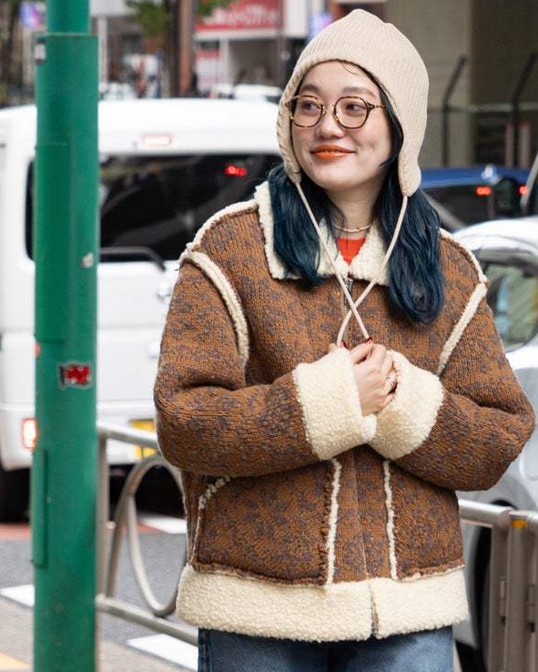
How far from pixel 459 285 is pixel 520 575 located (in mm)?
3102

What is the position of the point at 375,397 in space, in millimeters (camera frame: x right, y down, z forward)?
(162, 94, 7024)

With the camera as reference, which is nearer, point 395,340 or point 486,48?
point 395,340

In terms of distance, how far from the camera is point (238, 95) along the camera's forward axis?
34.4m

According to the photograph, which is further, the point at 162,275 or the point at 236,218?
the point at 162,275

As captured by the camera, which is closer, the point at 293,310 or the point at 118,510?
the point at 293,310

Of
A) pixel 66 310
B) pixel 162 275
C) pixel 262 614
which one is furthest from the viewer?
pixel 162 275

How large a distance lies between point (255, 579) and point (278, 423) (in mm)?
340

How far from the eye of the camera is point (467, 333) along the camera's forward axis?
7.43 meters

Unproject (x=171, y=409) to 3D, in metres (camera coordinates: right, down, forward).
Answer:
(-0.15, 0.11, 7.08)

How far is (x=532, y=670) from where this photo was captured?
34.4ft

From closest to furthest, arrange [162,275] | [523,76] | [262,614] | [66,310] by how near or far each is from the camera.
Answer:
1. [262,614]
2. [66,310]
3. [162,275]
4. [523,76]

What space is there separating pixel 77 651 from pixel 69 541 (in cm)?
34

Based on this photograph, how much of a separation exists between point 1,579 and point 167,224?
10.7 feet

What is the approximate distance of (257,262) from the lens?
725 cm

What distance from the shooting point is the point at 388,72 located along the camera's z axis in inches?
287

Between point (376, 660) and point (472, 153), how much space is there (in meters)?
48.8

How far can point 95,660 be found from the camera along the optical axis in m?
14.2

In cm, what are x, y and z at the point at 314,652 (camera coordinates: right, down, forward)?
(7, 50, 732)

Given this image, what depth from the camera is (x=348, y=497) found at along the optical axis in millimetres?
7203

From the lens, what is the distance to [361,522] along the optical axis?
722 centimetres

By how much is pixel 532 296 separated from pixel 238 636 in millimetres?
9638

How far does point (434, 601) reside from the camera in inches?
286
